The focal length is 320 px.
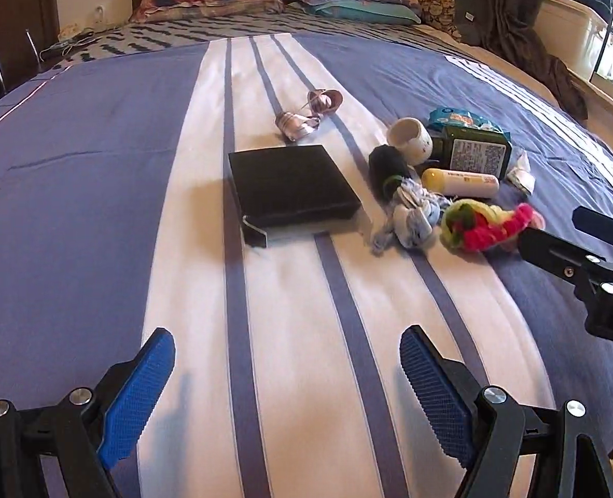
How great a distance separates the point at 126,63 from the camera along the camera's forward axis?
51.0 cm

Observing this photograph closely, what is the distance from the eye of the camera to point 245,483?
0.319ft

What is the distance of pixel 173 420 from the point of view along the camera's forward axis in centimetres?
11.1

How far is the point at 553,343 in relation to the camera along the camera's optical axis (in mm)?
140

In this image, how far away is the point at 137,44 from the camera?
71.3 cm

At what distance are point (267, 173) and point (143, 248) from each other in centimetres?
9.1

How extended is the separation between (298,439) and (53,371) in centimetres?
12.5

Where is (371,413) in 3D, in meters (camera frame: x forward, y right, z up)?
(0.120, 0.028, -0.069)

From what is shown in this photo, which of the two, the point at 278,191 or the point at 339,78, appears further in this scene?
the point at 339,78

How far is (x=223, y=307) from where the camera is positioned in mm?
152

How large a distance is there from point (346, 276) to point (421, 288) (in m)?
0.043

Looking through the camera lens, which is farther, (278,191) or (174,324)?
(278,191)

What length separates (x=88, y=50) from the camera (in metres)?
0.713

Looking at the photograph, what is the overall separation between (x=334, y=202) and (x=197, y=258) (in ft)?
0.277

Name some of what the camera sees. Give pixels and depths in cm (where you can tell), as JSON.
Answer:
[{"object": "blue-white knotted rope", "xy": [414, 220]}, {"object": "white cup", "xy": [411, 139], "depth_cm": 23.4}, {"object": "green packet", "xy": [478, 152], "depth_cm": 24.0}, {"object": "cream tube", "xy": [460, 182], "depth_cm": 22.5}, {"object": "pink ribbon", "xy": [295, 125], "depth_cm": 25.7}, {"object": "pink-green knitted toy", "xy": [486, 222], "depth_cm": 17.1}]

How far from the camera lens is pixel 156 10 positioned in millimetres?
983

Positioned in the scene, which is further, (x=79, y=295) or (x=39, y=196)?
(x=39, y=196)

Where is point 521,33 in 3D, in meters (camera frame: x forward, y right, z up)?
(0.888, 0.931, 0.903)
